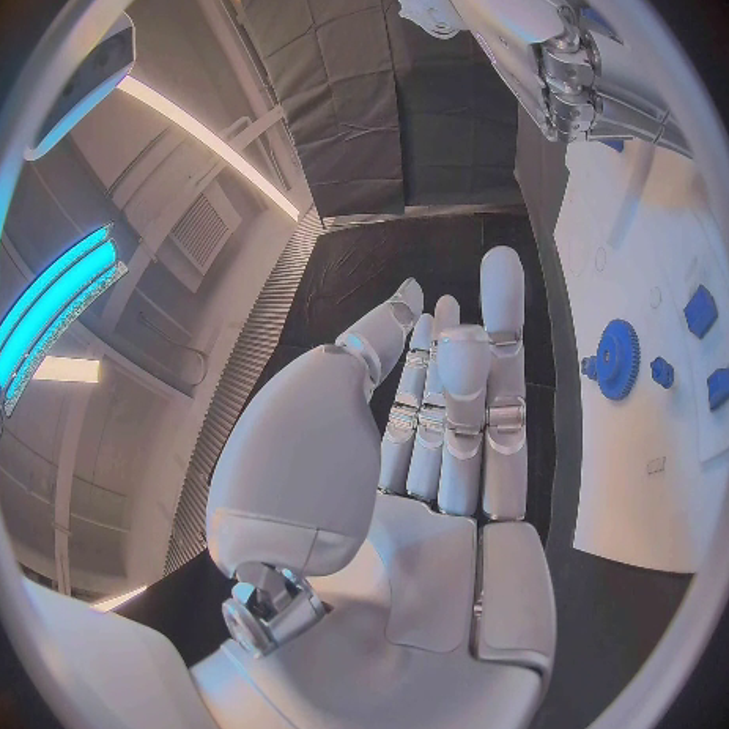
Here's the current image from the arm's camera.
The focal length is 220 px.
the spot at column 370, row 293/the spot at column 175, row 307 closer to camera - the spot at column 370, row 293
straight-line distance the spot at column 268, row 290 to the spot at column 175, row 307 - 3 ft
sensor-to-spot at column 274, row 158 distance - 7 ft
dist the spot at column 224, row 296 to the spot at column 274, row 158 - 5 ft
